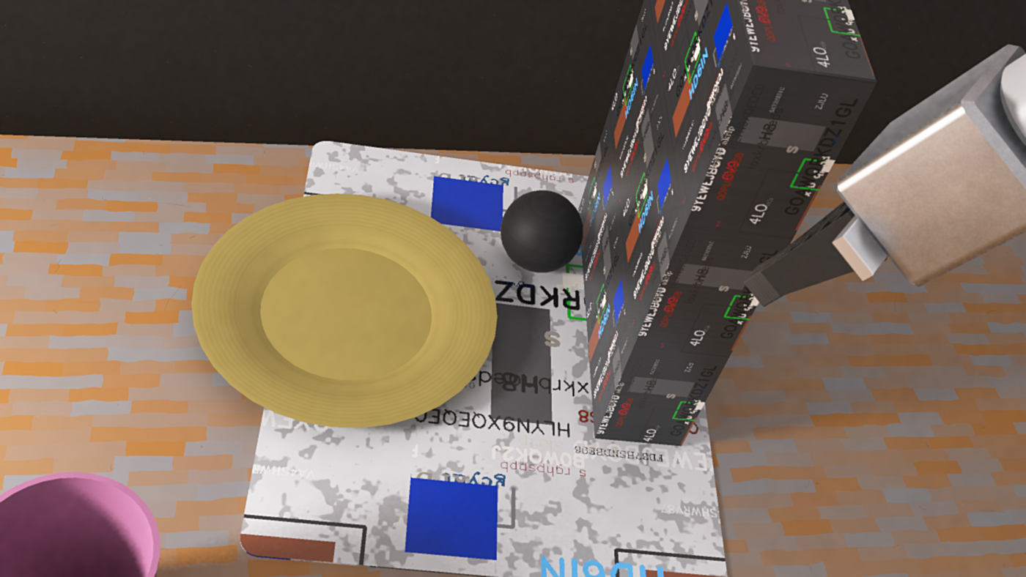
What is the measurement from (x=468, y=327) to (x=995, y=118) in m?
0.395

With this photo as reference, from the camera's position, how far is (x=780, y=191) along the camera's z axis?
1.726ft

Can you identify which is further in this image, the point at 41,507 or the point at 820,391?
the point at 820,391

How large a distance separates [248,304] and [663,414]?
0.269 metres

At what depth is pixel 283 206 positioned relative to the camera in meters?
0.750

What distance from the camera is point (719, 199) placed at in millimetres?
530

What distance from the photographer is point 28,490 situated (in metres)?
0.510

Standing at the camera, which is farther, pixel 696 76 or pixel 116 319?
pixel 116 319

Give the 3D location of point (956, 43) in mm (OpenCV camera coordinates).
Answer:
(466, -258, 1162)

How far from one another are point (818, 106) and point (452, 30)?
0.627 meters

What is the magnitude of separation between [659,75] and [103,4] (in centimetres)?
59.1

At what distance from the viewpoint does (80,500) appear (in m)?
0.527

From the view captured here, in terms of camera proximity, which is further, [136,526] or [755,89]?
[136,526]

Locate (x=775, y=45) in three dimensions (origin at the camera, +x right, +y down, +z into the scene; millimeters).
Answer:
(114, -106, 480)

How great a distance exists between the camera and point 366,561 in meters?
0.609

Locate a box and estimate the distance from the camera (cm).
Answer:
[704, 191], 52.5 cm

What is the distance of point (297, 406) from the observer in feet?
2.132

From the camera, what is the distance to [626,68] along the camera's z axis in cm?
70.8
